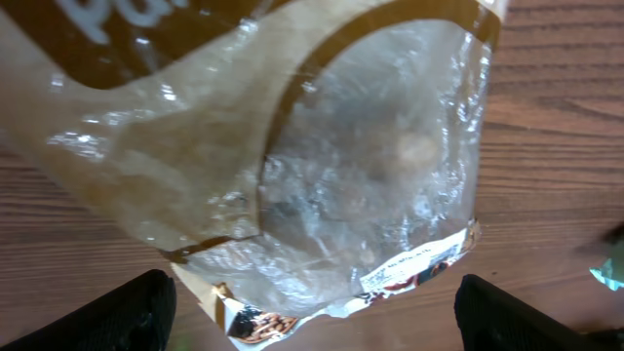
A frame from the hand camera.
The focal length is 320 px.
Prompt: What's the depth of the point at x=551, y=172 in this frame, in cm? Return JSON.
Response: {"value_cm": 16.4}

Prompt: how far apart the point at x=551, y=172 and the point at x=23, y=189
(Unit: cm) Return JSON.
Response: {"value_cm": 23.6}

Prompt: Estimate depth: the point at x=512, y=15. (Unit: cm) Return JSON.
Response: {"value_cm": 10.0}

Prompt: At what distance from the camera does the point at x=579, y=126 appear, in cm? Return JSON.
Response: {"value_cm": 14.2}

Prompt: Does the point at x=556, y=87 lie farther from the camera than the point at x=524, y=19? Return JSON.
Response: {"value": true}

Prompt: Check which of the point at x=23, y=189 and the point at x=582, y=150 is farther from the camera. Return JSON.
Response: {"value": "point at x=582, y=150"}

